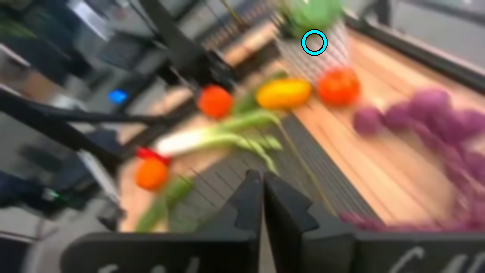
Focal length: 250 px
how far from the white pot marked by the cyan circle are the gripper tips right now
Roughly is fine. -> 41 cm
